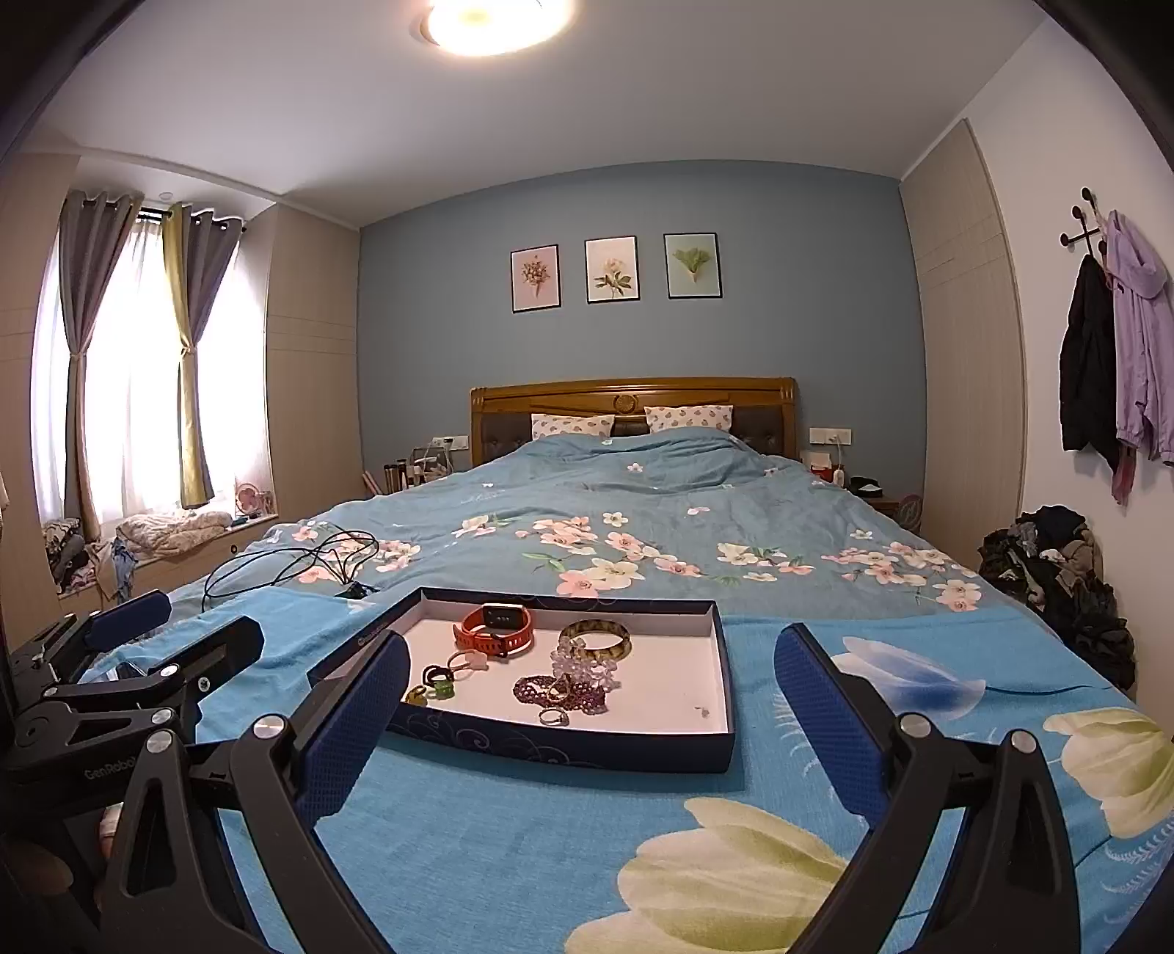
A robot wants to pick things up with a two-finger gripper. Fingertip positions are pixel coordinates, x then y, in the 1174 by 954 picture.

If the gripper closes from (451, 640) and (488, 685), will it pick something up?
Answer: No

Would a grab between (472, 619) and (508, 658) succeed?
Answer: Yes

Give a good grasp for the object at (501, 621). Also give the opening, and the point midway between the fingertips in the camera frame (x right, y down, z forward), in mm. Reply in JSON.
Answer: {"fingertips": [[445, 641], [542, 630]], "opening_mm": 90, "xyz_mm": [-86, 115, 389]}

